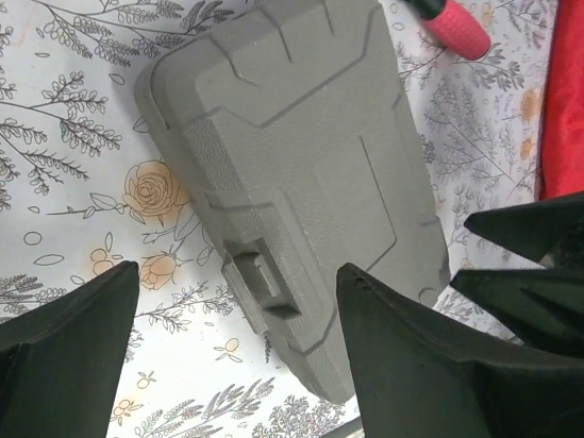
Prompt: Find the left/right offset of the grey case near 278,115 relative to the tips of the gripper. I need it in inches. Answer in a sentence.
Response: Taken left-right from the claw, the grey case near 278,115 is located 0.7 in right.

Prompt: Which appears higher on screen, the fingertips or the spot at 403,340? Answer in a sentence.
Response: The fingertips are higher in the photo.

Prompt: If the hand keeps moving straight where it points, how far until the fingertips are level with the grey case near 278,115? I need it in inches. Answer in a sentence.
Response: The approach depth from the fingertips to the grey case near 278,115 is about 2.2 in.

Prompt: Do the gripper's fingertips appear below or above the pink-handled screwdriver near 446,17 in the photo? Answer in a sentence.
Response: The gripper's fingertips appear below the pink-handled screwdriver near 446,17 in the photo.

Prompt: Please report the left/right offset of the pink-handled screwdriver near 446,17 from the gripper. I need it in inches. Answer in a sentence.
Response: With respect to the gripper tips, the lateral displacement of the pink-handled screwdriver near 446,17 is 5.2 in right.

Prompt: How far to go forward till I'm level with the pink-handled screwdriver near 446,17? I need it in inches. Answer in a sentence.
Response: The along-axis distance from the fingertips to the pink-handled screwdriver near 446,17 works out to 7.2 in.

